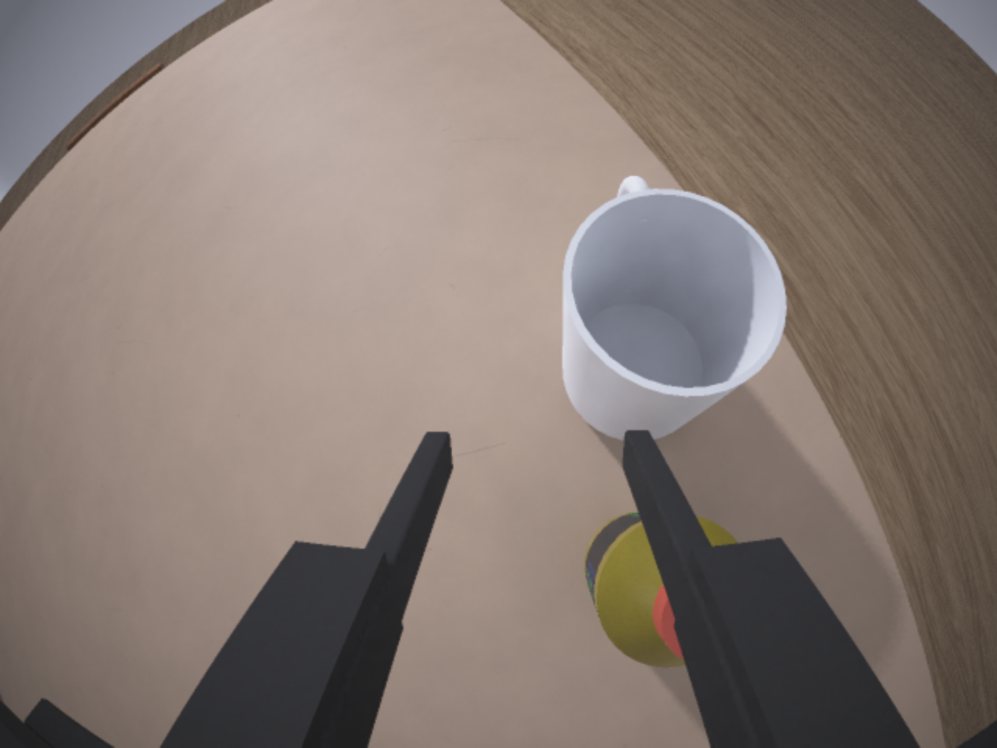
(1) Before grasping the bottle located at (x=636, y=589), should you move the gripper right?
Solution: Yep
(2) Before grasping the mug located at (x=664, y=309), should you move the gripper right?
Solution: Yep
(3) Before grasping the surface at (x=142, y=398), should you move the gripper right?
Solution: Nope
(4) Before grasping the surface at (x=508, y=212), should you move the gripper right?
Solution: Nope
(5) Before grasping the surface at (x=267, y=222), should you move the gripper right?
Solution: Nope
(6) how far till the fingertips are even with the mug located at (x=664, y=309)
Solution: 0.161 m
